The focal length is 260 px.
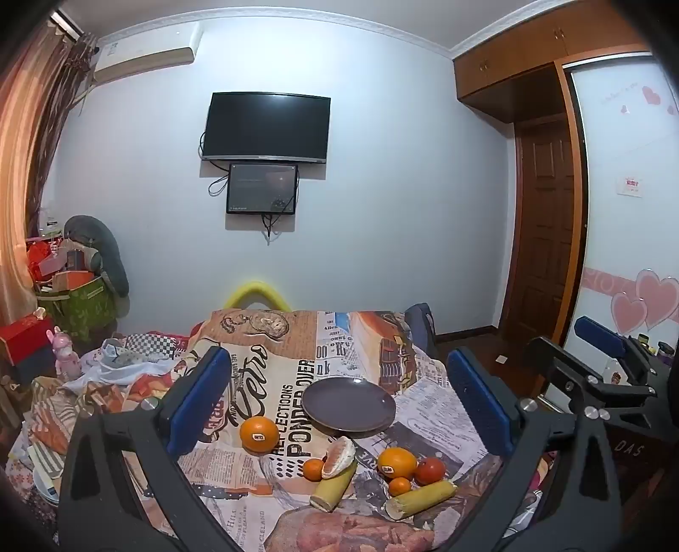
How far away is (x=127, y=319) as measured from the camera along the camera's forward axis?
4.236ft

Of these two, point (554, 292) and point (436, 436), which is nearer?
point (436, 436)

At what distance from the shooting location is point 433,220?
1768mm

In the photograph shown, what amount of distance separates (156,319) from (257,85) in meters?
1.615

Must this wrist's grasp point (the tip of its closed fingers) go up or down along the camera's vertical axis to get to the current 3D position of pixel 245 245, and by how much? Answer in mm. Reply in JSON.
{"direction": "up", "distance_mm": 202}

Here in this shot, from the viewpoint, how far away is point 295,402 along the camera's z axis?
0.490 meters

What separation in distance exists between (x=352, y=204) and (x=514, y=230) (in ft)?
4.966

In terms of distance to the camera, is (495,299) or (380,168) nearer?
(380,168)

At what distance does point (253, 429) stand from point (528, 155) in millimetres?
2547

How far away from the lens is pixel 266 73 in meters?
1.242

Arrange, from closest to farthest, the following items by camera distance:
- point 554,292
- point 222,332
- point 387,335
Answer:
point 222,332
point 387,335
point 554,292

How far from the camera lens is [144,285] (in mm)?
1298

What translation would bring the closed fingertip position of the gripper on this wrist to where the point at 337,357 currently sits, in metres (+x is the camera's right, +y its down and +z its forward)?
(-0.007, 0.195, 0.557)

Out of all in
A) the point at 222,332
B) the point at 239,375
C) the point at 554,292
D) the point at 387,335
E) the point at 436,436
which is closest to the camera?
the point at 436,436

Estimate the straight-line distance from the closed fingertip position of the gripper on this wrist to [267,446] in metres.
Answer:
0.343

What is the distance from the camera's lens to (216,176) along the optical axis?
51.94 inches

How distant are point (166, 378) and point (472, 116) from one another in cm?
247.7

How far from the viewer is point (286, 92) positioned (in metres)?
1.311

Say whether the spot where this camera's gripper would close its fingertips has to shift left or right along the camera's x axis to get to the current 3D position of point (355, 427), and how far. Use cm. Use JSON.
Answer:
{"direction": "right", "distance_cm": 2.8}

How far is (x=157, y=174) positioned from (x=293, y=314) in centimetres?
123.2

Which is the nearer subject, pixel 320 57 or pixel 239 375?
pixel 239 375

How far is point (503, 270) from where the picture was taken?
6.797ft

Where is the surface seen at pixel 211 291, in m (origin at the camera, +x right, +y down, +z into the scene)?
(-0.776, 0.110, 1.442)

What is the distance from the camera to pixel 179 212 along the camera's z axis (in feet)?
4.246

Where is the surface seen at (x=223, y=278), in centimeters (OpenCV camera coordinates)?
(-70.1, 3.0, 145.0)

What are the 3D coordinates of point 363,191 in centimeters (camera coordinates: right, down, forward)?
(14.9, -51.9, 158.4)

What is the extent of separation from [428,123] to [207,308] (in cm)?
196.6
